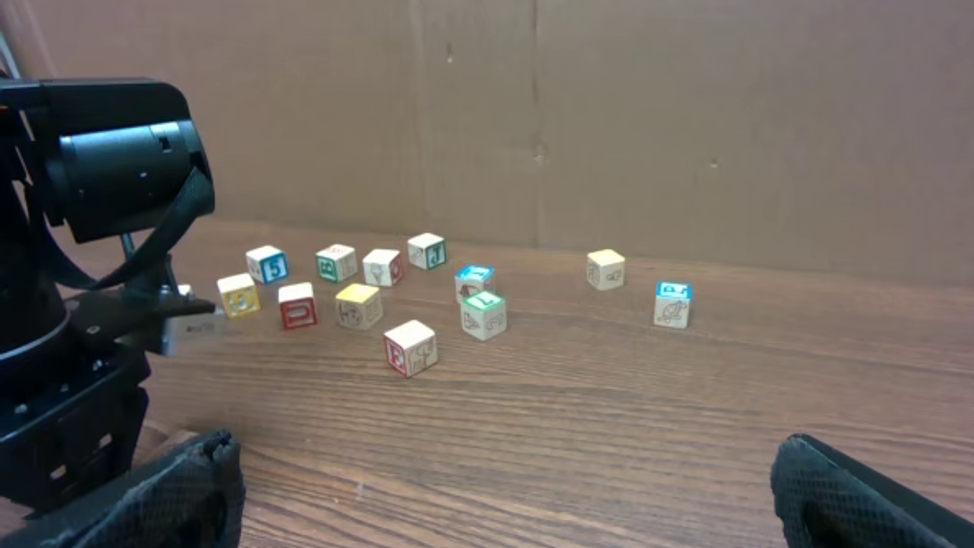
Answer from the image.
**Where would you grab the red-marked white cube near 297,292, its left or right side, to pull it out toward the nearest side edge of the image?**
left

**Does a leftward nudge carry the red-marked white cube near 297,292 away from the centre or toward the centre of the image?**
away from the centre

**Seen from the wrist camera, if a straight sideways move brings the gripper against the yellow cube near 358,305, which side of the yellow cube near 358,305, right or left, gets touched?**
right

